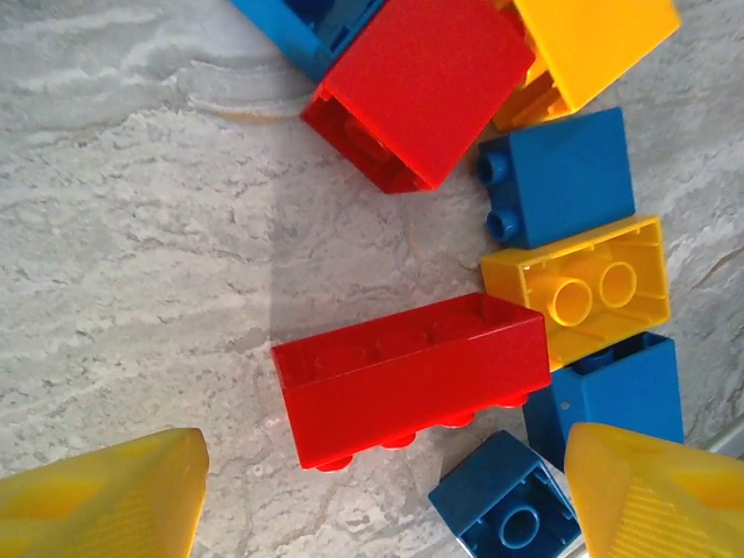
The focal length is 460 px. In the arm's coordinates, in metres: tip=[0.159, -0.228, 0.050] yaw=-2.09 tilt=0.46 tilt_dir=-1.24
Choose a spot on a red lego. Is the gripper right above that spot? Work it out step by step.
Red lego: at (367, 384)
Spot straight below the gripper: (376, 439)
Gap right in the picture ≈ -0.002 m
Gap up in the picture ≈ 0.013 m
Picture right, in the arm's axes = (cos(yaw), sin(yaw)) = (cos(-2.09), sin(-2.09)) = (-0.496, -0.868)
Picture up, in the arm's axes = (-sin(yaw), cos(yaw)) = (0.868, -0.496)
Move = gap right × picture right + gap up × picture up = -0.002 × (-0.496, -0.868) + 0.013 × (0.868, -0.496) = (0.012, -0.005) m
Goal = tip + move = (0.159, -0.228) + (0.012, -0.005) = (0.171, -0.233) m
Distance to move = √(0.012² + (-0.005)²) = 0.013 m
Lined up (within 0.02 m)? 0.013 < 0.02, so yes
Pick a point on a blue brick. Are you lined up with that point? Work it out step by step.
Blue brick: at (556, 179)
Spot straight below the gripper: (376, 439)
Gap right in the picture ≈ 0.056 m
Gap up in the picture ≈ 0.059 m
Picture right, in the arm's axes = (cos(yaw), sin(yaw)) = (cos(-2.09), sin(-2.09)) = (-0.496, -0.868)
Picture up, in the arm's axes = (-sin(yaw), cos(yaw)) = (0.868, -0.496)
Move = gap right × picture right + gap up × picture up = 0.056 × (-0.496, -0.868) + 0.059 × (0.868, -0.496) = (0.023, -0.078) m
Goal = tip + move = (0.159, -0.228) + (0.023, -0.078) = (0.182, -0.306) m
Distance to move = √(0.023² + (-0.078)²) = 0.081 m
Lined up (within 0.02 m)? 0.081 ≥ 0.02, so no
